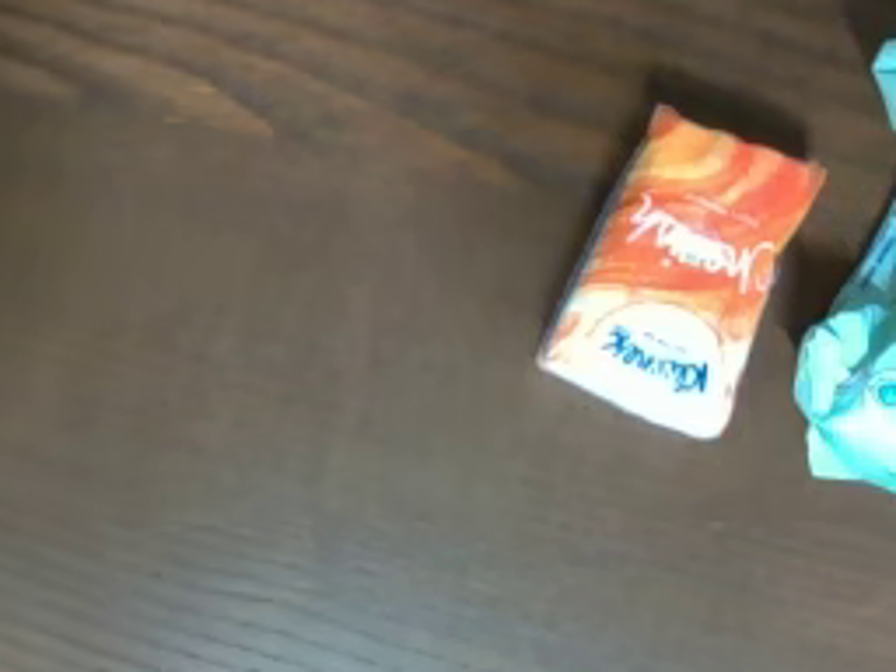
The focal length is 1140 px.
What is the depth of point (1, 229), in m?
0.337
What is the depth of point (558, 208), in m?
0.322
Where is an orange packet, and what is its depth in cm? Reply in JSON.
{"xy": [680, 267], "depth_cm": 28.4}
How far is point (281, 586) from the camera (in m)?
0.331
